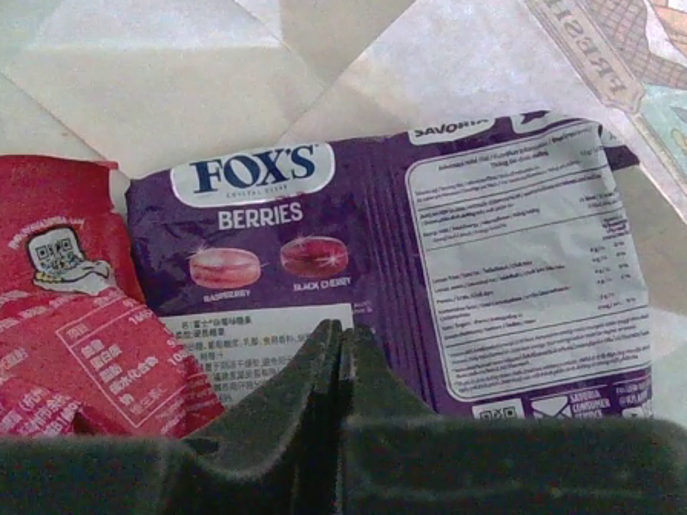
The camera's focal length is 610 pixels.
[request] Not the pixel distance, the real one: how far is pixel [571, 177] from pixel [362, 152]? Tell me briefly.
[reply] About 0.059 m apart.
[request] Given pixel [661, 445] and pixel [362, 152], return the one closer to the camera. Tell me briefly.
[reply] Closer: pixel [661, 445]
[request] does the camera sit more than 0.4 m from pixel [160, 318]
(yes/no)
[reply] No.
[request] Please estimate how far pixel [661, 445] lies from pixel [98, 166]. Tell me briefly.
[reply] Estimated: 0.149 m.
[request] Depth estimate for pixel [483, 226], please. Answer in a sentence.
[reply] That's 0.164 m.
[request] Estimate depth: pixel [571, 177]. Answer in a sentence.
[reply] I'd say 0.167 m.
